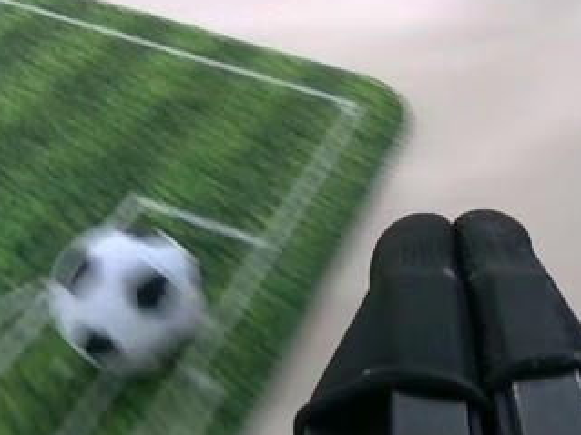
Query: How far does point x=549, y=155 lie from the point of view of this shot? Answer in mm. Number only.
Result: 165
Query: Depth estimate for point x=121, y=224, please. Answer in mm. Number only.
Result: 150
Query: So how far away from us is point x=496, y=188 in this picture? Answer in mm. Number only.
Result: 157
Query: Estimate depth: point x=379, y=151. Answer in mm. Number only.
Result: 165
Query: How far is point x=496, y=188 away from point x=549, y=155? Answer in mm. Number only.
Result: 19
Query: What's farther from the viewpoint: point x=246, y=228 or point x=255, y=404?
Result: point x=246, y=228
